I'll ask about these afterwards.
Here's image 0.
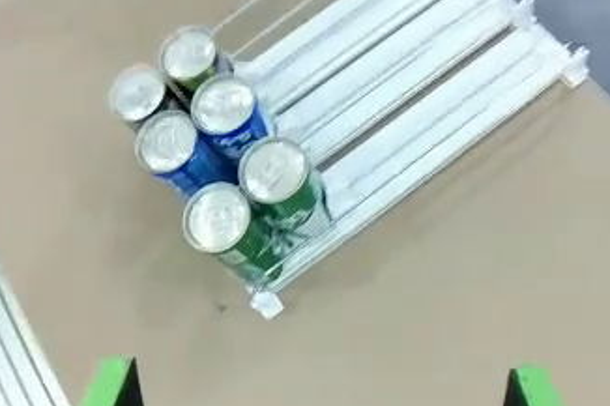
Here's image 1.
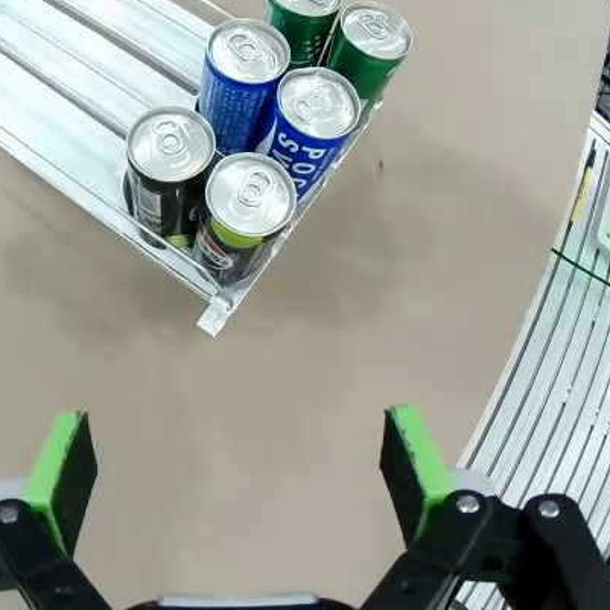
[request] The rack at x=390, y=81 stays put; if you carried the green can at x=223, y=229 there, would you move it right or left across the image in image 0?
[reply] Right
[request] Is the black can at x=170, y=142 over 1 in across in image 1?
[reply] Yes
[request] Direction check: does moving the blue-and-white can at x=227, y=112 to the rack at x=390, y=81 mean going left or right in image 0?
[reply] Right
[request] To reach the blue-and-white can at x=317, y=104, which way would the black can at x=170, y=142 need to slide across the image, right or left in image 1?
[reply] Right
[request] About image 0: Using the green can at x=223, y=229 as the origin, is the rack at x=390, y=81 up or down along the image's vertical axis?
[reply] Up
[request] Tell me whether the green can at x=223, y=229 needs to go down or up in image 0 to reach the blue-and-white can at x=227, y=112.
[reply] Up
